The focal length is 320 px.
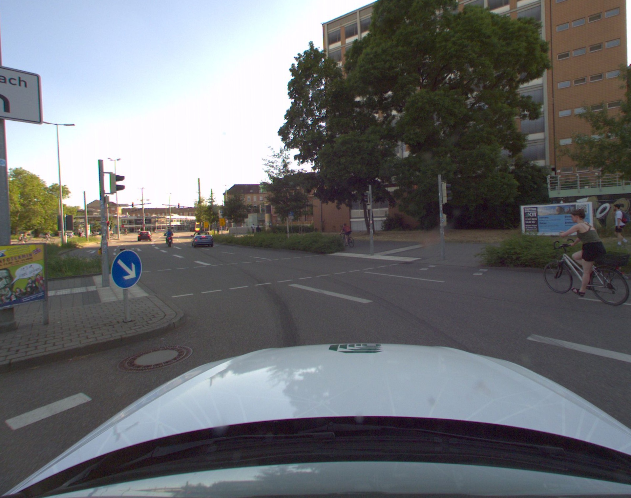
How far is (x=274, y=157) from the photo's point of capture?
22.5m

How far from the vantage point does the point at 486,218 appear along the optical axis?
25238mm

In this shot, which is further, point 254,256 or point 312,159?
point 312,159

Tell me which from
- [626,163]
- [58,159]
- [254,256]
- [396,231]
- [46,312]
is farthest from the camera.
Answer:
[58,159]

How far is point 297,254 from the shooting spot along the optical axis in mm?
18851

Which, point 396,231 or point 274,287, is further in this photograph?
point 396,231

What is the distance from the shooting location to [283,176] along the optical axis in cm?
2170

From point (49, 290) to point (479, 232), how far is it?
23.3 m

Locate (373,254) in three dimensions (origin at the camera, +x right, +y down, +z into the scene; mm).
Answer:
(2994, 270, 15964)

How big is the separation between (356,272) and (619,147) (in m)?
8.61

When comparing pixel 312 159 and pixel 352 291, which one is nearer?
pixel 352 291

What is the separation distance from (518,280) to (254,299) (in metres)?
6.63

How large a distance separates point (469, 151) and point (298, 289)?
56.8ft

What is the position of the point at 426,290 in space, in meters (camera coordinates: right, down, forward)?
(2.59, 0.96, 7.21)

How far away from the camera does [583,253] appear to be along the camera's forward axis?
5.70 metres

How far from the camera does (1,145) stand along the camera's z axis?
16.8 ft

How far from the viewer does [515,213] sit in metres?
24.0

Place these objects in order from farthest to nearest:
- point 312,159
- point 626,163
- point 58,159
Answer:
point 58,159
point 312,159
point 626,163

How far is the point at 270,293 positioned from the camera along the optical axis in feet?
25.4

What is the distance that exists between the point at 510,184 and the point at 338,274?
15906 millimetres

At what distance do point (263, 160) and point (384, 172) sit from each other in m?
8.41

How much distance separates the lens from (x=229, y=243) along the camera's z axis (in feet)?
109

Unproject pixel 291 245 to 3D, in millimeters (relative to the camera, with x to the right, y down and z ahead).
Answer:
(-1423, -246, 20991)
